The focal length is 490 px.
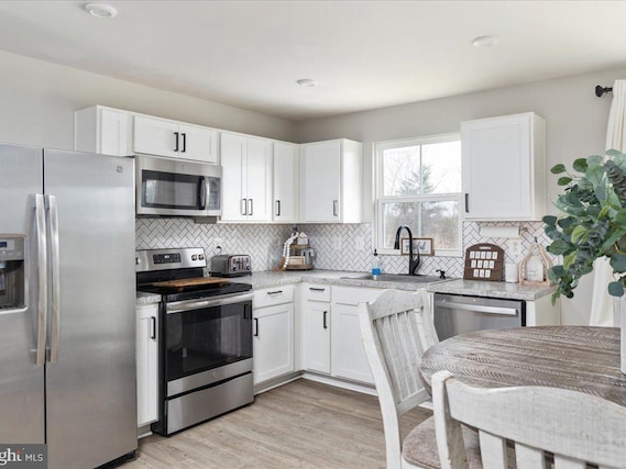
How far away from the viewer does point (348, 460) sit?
110 inches

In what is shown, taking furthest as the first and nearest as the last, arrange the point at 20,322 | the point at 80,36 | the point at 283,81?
the point at 283,81, the point at 80,36, the point at 20,322

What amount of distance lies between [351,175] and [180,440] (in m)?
2.61

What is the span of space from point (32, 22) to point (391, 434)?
270 cm

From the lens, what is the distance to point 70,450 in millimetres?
2577

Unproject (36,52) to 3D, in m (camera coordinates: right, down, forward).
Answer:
(-1.72, -1.14, 3.08)

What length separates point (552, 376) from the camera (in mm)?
1448

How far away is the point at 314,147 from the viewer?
459 centimetres

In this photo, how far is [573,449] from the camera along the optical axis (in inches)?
29.3

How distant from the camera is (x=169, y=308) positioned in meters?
3.10

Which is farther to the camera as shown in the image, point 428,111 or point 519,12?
point 428,111

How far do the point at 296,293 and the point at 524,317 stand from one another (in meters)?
1.83

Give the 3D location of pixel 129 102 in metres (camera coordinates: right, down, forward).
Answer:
(-1.39, -1.00, 3.72)

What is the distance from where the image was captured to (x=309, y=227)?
505 centimetres

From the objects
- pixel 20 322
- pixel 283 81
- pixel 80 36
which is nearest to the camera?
pixel 20 322

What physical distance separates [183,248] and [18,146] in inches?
65.0

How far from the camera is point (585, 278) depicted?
3.43 meters

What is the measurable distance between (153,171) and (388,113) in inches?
86.9

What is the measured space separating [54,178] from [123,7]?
0.92m

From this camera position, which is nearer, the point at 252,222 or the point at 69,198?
the point at 69,198

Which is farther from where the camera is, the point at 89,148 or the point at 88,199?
the point at 89,148

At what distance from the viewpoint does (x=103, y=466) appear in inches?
108

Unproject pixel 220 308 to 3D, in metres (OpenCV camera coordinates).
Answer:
(-0.65, 0.52, 3.44)
